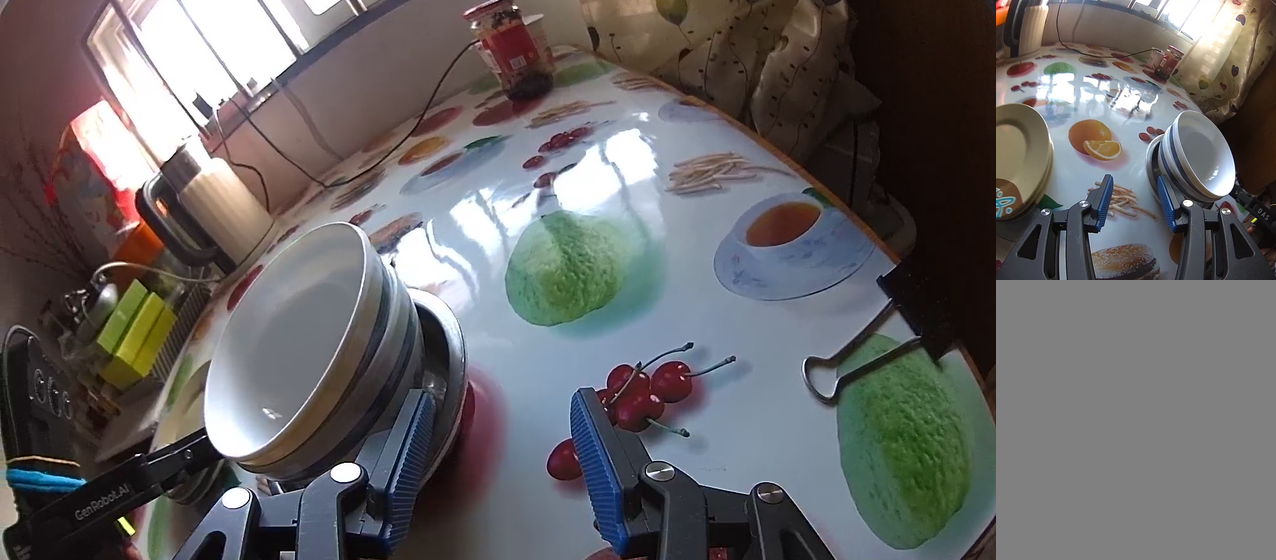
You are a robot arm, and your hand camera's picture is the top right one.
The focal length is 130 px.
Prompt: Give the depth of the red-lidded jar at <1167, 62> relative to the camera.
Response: Roughly 411 mm.

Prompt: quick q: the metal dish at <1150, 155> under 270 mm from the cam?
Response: Yes.

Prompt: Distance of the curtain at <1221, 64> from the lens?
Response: Roughly 448 mm.

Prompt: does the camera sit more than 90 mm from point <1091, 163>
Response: Yes.

